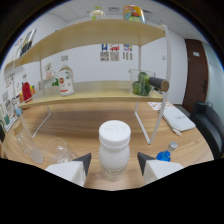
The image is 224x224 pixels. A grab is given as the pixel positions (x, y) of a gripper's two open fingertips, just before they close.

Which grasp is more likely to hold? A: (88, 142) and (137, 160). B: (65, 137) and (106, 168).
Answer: A

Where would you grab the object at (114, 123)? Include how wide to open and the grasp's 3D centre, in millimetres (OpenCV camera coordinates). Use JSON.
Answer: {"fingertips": [[92, 146], [136, 148]], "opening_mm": 61, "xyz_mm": [3, 48, 110]}

